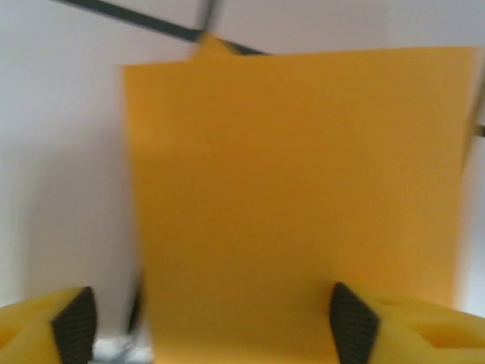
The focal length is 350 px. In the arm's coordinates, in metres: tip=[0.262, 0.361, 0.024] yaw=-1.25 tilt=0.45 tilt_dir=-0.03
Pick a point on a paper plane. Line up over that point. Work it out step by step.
Paper plane: at (293, 198)
Where the gripper would land: (205, 286)
Error right in the picture ≈ 0.029 m
Error up in the picture ≈ 0.026 m
Picture right, in the arm's axes = (cos(yaw), sin(yaw)) = (cos(-1.25), sin(-1.25)) = (0.315, -0.949)
Picture up, in the arm's axes = (-sin(yaw), cos(yaw)) = (0.949, 0.315)
Move = error right · picture right + error up · picture up = 0.029 · (0.315, -0.949) + 0.026 · (0.949, 0.315) = (0.034, -0.019) m
Target = tip + move = (0.262, 0.361) + (0.034, -0.019) = (0.296, 0.342) m
Length of the move = √(0.034² + (-0.019)²) = 0.039 m
Lined up before moving (within 0.02 m)? 0.039 ≥ 0.02, so no
